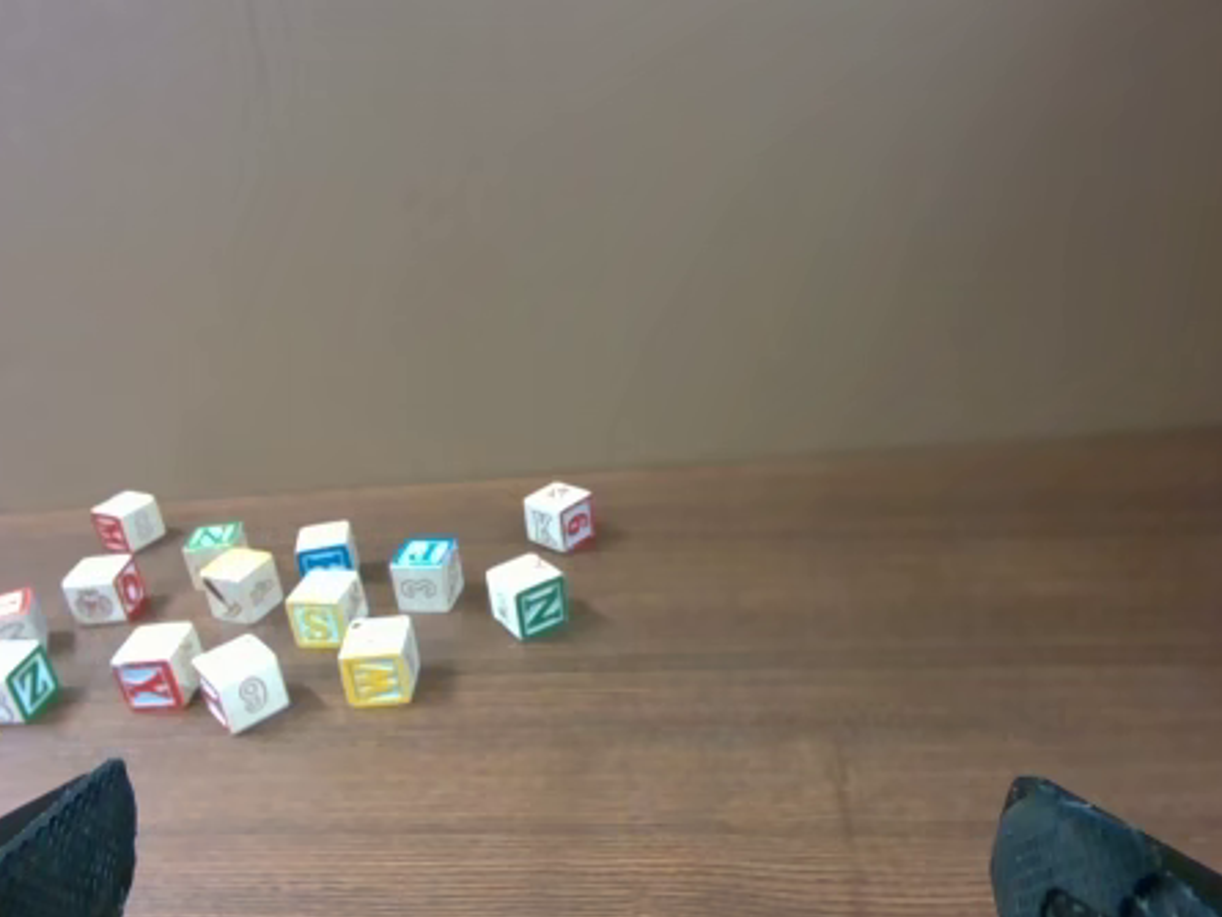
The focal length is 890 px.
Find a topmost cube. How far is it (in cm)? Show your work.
Pixel: (558, 506)
Edges: (525, 516), (594, 516)
Size in pixels = 594 - 525 = 69 px
Physical size ~ 4.1 cm
Distance from the camera = focal length * physical size / size in pixels = 890 * 4.1 / 69 = 52.9 cm
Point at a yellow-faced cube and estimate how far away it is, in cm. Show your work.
Pixel: (383, 660)
Edges: (374, 618), (382, 705)
Size in pixels = sqrt((382 - 374)**2 + (705 - 618)**2) = 87 px
Physical size ~ 4.1 cm
Distance from the camera = focal length * physical size / size in pixels = 890 * 4.1 / 87 = 41.9 cm
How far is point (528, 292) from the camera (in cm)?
59.2
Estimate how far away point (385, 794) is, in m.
0.367
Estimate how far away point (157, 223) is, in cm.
58.5
